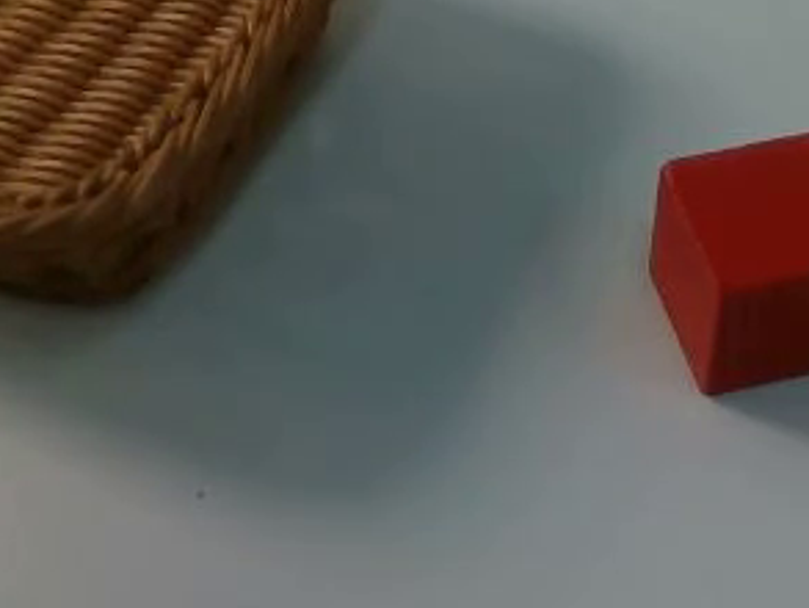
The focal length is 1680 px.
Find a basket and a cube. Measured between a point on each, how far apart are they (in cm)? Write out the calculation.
Basket: pixel (78, 200), depth ~ 44.9 cm
Cube: pixel (771, 258), depth ~ 45.1 cm
Offset in the image plane ~ 18.5 cm
Depth offset = 45.1 - 44.9 = 0.2 cm
Distance = sqrt(offset in the image plane**2 + depth offset**2) = sqrt(18.5**2 + 0.2**2) = 18.5 cm
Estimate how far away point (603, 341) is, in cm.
49.6
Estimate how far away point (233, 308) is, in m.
0.500
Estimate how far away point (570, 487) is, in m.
0.462
